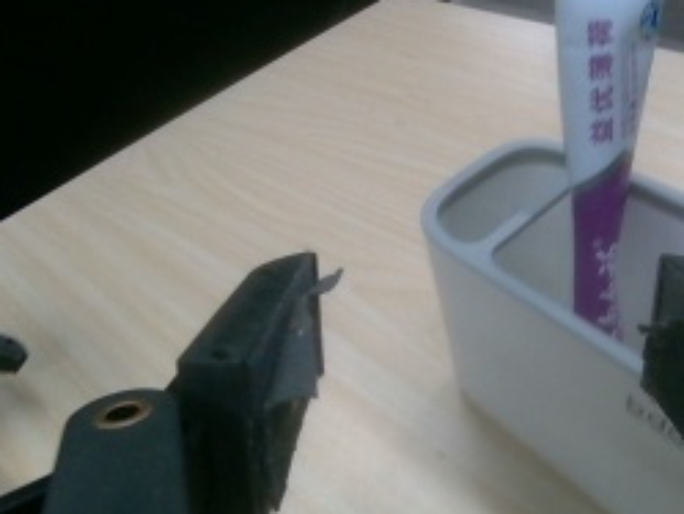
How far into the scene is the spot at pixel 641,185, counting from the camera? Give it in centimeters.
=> Approximately 20.7 centimeters.
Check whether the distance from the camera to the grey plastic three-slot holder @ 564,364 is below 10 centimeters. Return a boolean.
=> false
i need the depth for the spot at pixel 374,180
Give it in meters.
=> 0.434 meters from the camera.
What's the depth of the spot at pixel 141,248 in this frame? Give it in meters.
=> Close to 0.433 meters.
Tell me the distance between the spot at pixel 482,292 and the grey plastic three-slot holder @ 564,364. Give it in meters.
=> Looks like 0.038 meters.
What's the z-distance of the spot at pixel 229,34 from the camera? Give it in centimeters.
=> Close to 105.8 centimeters.
